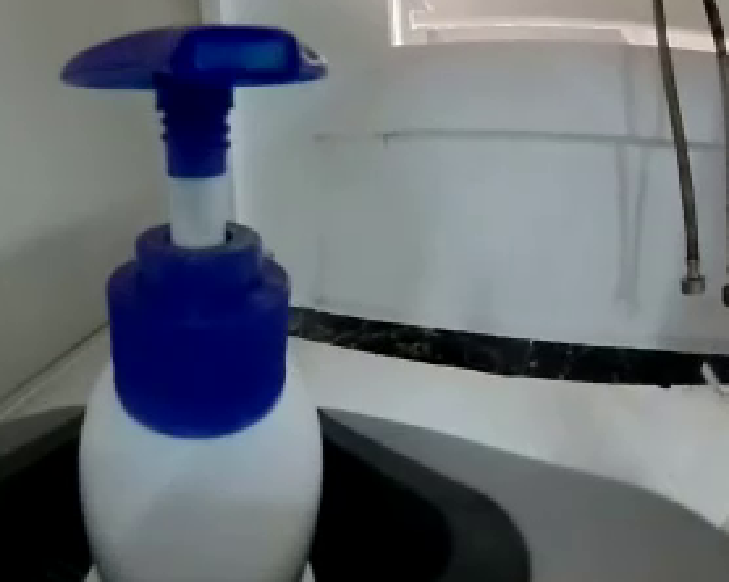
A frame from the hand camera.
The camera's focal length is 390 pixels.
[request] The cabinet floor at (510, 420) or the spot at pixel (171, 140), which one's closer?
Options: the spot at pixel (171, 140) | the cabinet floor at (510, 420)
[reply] the spot at pixel (171, 140)
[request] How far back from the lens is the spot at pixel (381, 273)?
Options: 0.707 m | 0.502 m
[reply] 0.502 m
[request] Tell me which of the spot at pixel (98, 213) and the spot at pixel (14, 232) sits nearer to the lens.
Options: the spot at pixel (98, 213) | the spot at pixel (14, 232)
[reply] the spot at pixel (14, 232)
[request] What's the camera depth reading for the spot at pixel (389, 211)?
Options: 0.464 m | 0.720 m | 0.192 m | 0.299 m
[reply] 0.464 m
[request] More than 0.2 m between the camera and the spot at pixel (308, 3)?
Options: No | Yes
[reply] Yes
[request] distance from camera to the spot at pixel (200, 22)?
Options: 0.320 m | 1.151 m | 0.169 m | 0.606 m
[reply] 0.320 m
